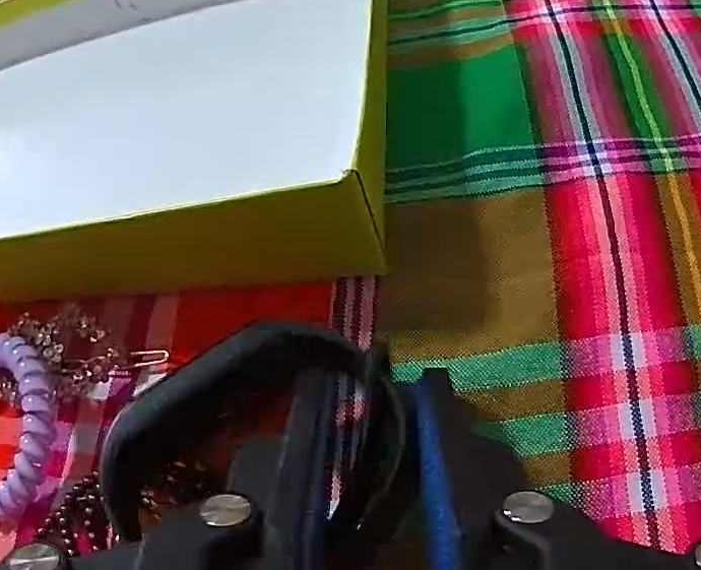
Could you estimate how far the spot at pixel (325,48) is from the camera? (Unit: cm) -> ~20.0 cm
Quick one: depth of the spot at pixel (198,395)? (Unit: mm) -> ~118 mm
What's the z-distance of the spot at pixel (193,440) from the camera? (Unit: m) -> ~0.124 m
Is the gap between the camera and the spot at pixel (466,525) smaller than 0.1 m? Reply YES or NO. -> YES
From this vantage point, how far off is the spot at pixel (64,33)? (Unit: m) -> ~0.250 m
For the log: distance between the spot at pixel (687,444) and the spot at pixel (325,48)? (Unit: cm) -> ~16.3 cm
